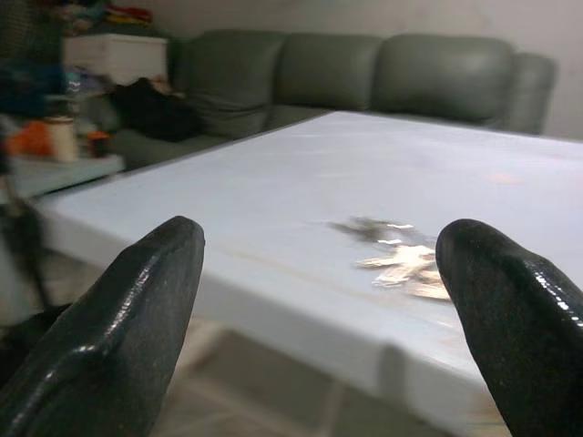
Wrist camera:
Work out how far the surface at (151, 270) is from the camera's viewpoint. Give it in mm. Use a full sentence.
The z-distance from the camera to the surface at (151, 270) is 69 mm.

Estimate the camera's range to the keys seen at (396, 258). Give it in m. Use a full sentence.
Looking through the camera, the keys seen at (396, 258) is about 0.285 m away.

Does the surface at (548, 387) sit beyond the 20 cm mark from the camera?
no

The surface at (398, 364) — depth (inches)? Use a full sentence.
The surface at (398, 364) has a depth from the camera of 8.2 in.

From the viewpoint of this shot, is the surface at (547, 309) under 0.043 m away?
no

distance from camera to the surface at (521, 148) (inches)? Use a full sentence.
Measured from the camera, the surface at (521, 148) is 28.3 in away.

